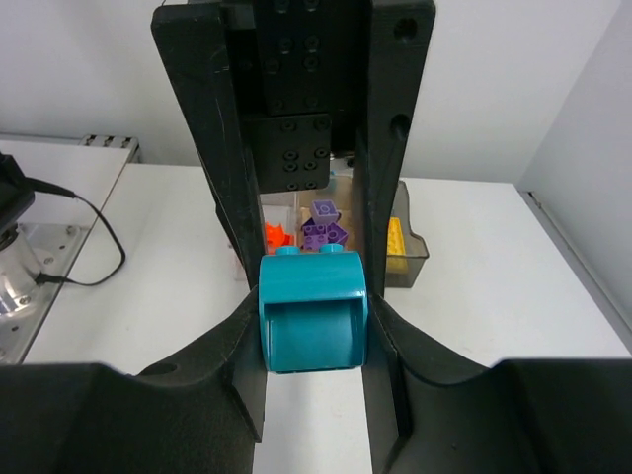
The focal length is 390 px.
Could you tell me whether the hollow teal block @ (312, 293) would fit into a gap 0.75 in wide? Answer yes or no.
No
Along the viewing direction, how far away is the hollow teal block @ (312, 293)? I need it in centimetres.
I'd estimate 11.6 cm.
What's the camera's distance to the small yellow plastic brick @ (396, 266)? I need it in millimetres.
485 mm, roughly.
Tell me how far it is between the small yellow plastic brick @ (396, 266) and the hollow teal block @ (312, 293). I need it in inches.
Approximately 15.0 in.
